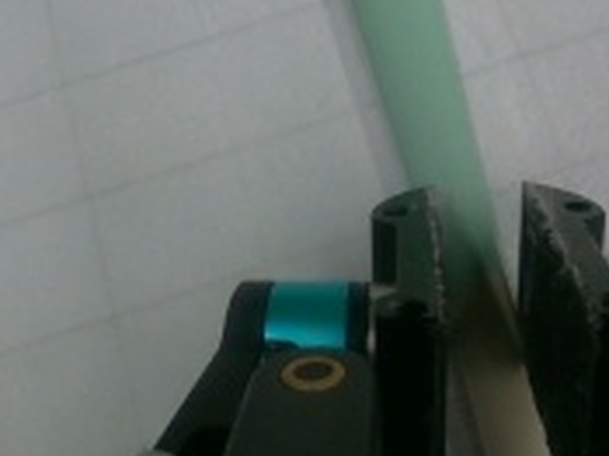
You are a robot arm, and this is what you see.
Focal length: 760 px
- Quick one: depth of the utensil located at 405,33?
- 12.0 centimetres, roughly.
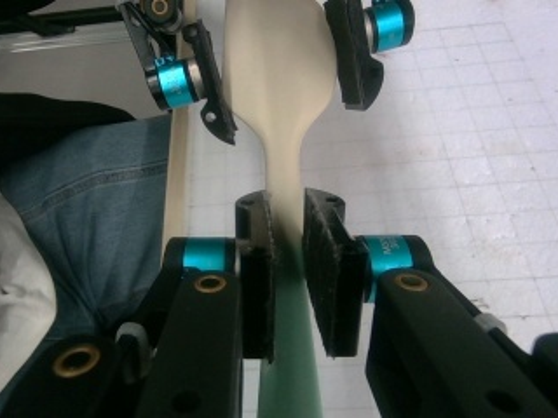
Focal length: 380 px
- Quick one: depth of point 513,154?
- 24.8 centimetres, roughly.
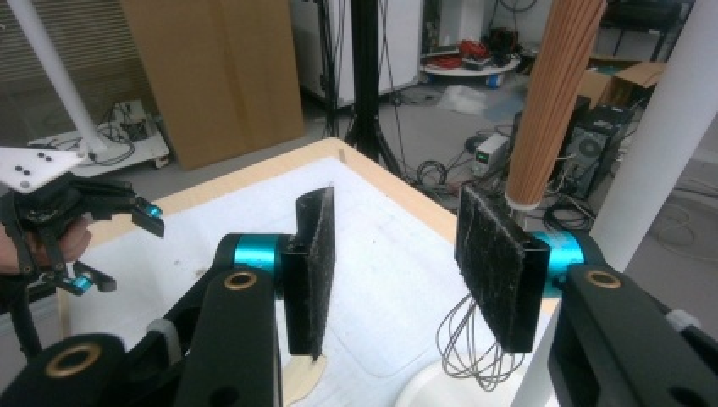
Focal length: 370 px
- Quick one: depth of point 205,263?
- 56.2 centimetres, roughly.
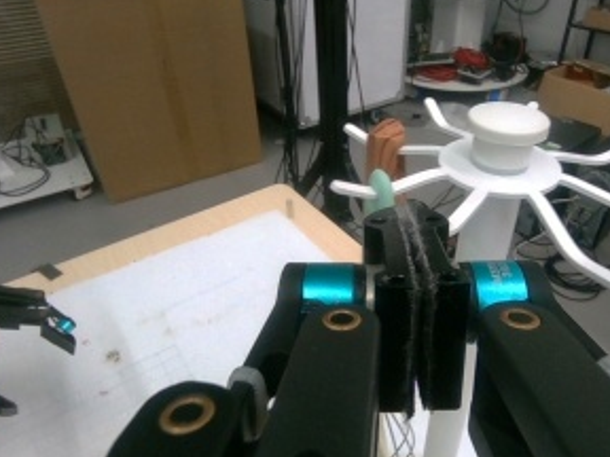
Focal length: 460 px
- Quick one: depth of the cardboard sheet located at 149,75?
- 193.2 centimetres, roughly.
